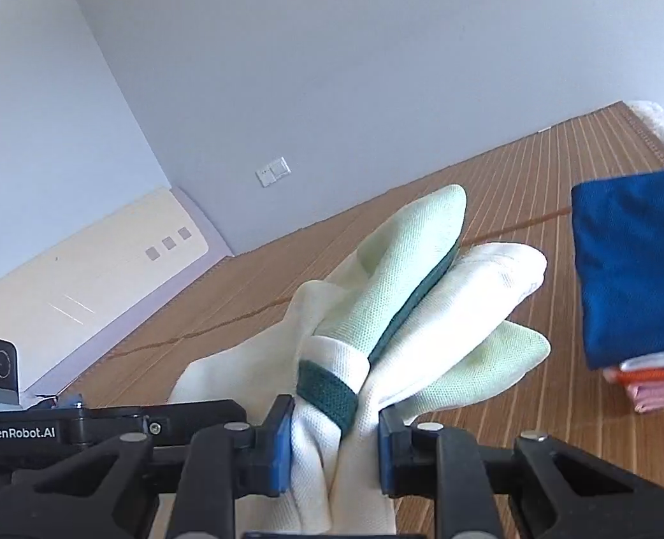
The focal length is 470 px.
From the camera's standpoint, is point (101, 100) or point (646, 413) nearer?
point (646, 413)

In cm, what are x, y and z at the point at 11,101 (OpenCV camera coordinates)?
(-152.4, -82.4, 178.2)

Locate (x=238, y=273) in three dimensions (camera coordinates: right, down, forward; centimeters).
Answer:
(-37.3, 1.5, 187.7)

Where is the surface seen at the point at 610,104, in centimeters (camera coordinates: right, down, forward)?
(96.4, -58.7, 137.8)

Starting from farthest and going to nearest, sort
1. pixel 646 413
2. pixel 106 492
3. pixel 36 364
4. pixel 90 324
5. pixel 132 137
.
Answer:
pixel 132 137 > pixel 90 324 > pixel 36 364 > pixel 646 413 > pixel 106 492

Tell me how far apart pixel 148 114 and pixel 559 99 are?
6.532 ft

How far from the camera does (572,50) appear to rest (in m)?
1.359

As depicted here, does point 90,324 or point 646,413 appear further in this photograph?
point 90,324

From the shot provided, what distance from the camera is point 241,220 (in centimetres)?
237.1

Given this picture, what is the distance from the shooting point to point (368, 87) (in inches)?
69.46

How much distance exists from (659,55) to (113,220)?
2347 millimetres

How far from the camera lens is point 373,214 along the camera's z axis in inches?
61.96

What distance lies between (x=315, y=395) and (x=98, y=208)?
2259 mm

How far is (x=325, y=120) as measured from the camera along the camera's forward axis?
191.5 centimetres

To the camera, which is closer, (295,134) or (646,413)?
(646,413)

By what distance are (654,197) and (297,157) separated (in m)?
1.824

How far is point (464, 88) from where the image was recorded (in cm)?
160.4

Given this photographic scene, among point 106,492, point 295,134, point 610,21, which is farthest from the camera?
point 295,134

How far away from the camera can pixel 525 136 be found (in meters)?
1.580

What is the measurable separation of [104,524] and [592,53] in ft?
5.772

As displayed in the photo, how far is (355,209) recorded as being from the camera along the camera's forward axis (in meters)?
1.835

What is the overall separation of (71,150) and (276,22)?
3.764 feet

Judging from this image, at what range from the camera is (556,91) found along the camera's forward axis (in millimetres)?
1452
